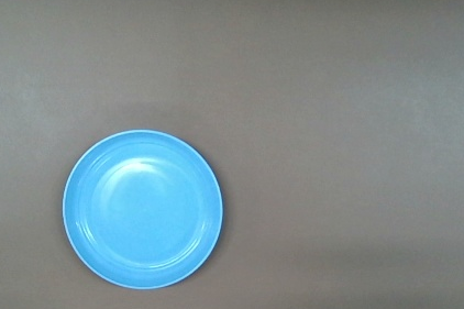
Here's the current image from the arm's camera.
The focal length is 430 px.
Q1. Set the gripper width for the light-blue plate: how wide is it in cm? Answer in JSON.
A1. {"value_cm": 20.3}

